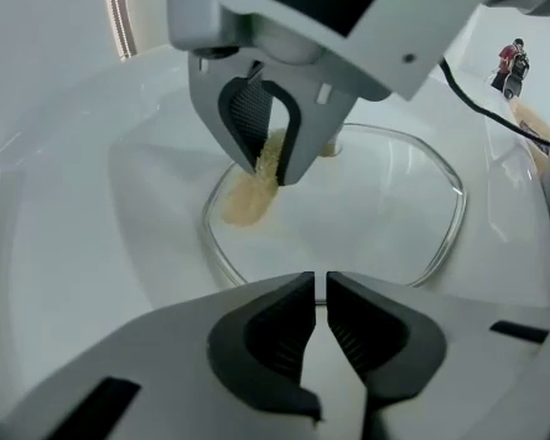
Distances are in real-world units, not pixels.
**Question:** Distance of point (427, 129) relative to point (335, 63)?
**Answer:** ~0.429 metres.

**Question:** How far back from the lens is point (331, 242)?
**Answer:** ~0.215 metres.

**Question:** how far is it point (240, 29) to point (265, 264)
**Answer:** ~0.201 metres.

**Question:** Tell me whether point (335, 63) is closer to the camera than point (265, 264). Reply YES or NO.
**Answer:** YES.

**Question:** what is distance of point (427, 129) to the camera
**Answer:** ~0.314 metres.

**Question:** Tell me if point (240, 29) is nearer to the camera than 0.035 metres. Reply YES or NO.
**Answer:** NO.

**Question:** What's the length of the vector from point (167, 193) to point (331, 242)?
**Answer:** ~0.207 metres.

